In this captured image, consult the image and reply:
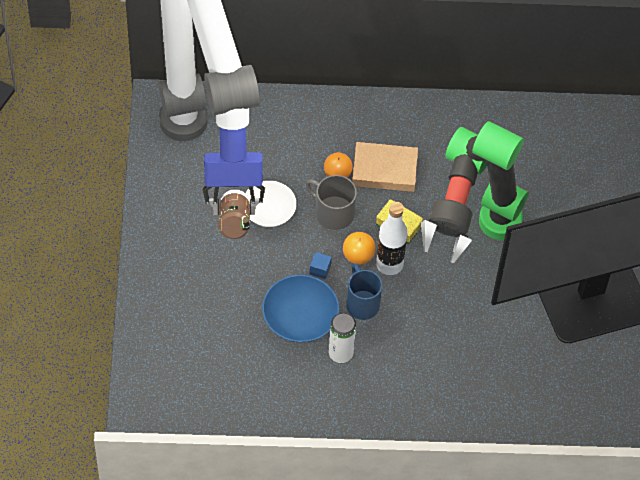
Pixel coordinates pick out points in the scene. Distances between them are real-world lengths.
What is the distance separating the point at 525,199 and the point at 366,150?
38.9cm

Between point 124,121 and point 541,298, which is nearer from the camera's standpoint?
point 541,298

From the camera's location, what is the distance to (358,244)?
14.963 ft

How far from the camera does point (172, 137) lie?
15.597 ft

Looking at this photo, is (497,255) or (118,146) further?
(118,146)

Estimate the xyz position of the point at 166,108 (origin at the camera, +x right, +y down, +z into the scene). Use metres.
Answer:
(-0.341, -0.292, 4.658)

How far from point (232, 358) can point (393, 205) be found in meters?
0.48

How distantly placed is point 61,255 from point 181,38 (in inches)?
40.47

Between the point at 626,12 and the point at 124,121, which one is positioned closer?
the point at 626,12

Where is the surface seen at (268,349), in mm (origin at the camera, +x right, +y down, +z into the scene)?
(-110, 235, 4493)

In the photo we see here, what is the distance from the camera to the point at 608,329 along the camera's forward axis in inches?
178.52

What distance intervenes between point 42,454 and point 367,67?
3.994ft

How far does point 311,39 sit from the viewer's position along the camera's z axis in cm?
479.3

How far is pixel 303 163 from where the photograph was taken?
4743 mm

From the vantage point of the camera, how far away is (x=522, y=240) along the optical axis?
4229 millimetres

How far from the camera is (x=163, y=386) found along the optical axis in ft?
14.56

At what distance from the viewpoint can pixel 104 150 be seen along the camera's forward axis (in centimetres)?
551.2
